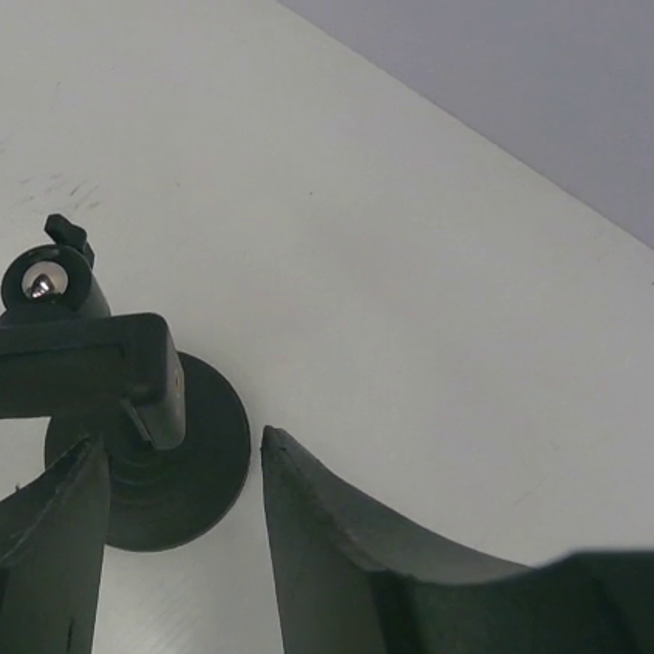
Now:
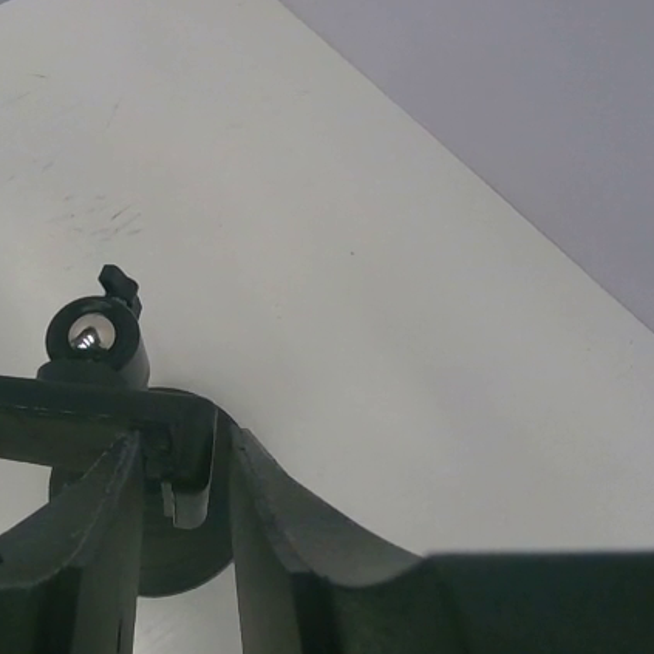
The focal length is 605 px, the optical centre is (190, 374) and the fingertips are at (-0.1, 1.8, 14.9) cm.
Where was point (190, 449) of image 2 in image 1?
[145, 364]
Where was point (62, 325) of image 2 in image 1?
[15, 276]
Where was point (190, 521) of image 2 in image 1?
[168, 439]
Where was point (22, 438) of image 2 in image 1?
out of view
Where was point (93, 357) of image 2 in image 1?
[48, 302]
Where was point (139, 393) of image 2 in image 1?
[92, 321]
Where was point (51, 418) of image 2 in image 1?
[10, 359]
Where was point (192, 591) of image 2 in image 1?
[194, 541]
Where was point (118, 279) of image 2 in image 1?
[64, 227]
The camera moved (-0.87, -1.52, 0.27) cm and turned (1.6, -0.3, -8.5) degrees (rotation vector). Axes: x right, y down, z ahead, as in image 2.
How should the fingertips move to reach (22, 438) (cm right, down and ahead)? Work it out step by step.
Same point in image 1: out of view, so can't triangulate
Depth ≈ 15.9 cm
Right of the camera = (x - centre x) * depth / focal length = (22 - 190) * 15.9 / 605 = -4.4 cm
Down from the camera = (y - centre y) * depth / focal length = (438 - 374) * 15.9 / 605 = 1.7 cm
From the fingertips = (right, down, depth) - fingertips = (-4.4, 1.7, 15.9) - (-0.1, 1.8, 14.9) = (-4.3, -0.1, 1.0) cm
Is that point where the fingertips would close? maybe
